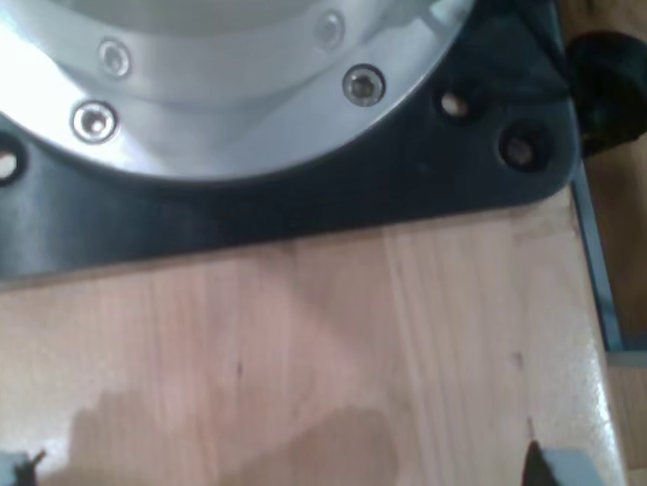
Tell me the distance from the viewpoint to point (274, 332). About 175 millimetres.
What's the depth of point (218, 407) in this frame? About 173 millimetres.
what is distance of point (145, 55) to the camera About 112 millimetres.
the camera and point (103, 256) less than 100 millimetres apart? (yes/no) No.
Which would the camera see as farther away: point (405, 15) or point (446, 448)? Point (446, 448).
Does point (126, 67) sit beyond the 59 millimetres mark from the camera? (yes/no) Yes.
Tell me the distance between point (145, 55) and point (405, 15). About 47 millimetres.
